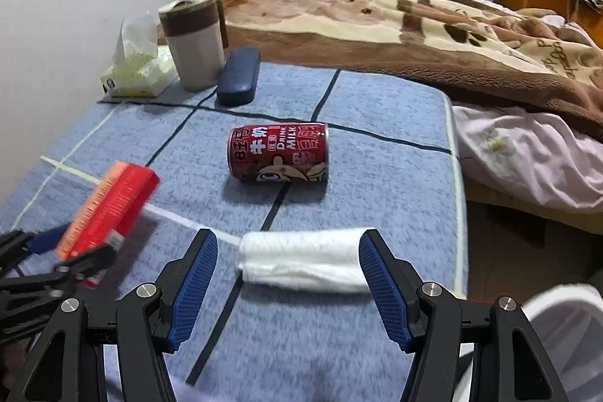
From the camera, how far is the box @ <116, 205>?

19.1 cm.

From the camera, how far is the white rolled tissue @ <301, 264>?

18.0 cm.

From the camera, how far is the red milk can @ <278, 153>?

23.0 cm.

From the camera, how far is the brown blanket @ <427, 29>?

66.0 cm.

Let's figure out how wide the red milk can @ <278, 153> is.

5.1 cm.

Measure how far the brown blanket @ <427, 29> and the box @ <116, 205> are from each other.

84.0 cm.

